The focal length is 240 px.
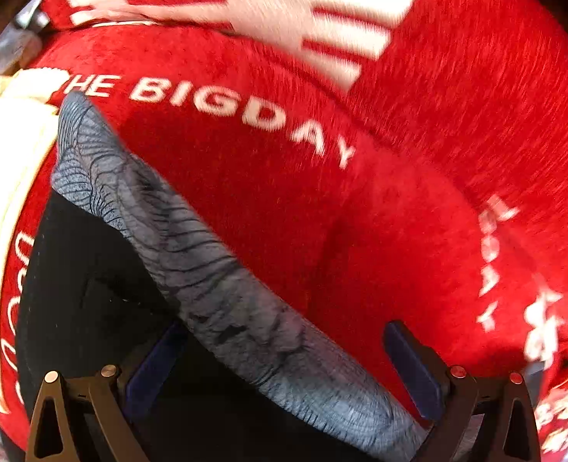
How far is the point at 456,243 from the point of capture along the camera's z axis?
182 millimetres

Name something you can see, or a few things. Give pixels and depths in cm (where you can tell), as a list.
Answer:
- red plush cover (415, 180): 19.7 cm
- grey line-patterned waistband (211, 265)

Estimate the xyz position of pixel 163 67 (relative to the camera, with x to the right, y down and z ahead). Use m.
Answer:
(-0.096, -0.136, 0.142)

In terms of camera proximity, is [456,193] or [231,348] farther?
[456,193]

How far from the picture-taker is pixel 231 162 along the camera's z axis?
0.481 feet

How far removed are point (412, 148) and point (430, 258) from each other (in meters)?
0.106

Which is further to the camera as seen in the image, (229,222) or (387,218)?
(387,218)

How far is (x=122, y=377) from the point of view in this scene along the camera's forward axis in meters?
0.057

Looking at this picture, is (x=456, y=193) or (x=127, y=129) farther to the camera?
(x=456, y=193)

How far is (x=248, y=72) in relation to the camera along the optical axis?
0.526 ft

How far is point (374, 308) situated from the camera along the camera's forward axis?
0.159 meters

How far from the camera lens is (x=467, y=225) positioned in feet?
0.629

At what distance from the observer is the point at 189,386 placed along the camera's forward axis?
112mm

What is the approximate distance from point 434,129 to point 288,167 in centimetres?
13.1

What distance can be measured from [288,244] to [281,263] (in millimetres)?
14

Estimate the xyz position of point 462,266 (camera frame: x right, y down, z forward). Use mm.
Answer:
(169, 29, 178)

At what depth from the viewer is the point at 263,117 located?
0.517 feet

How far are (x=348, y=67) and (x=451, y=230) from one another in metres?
0.170
